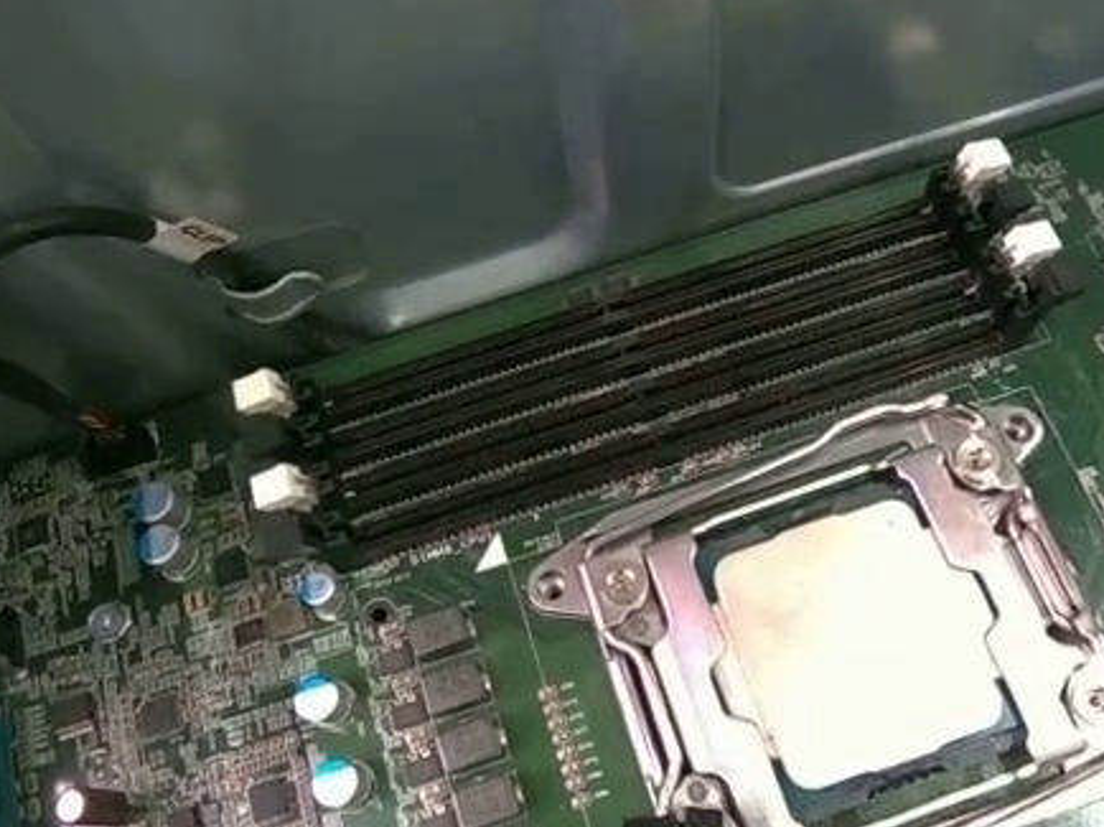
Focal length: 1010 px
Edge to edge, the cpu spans 4.9 cm.
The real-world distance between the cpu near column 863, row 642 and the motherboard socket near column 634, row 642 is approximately 4.0 cm.
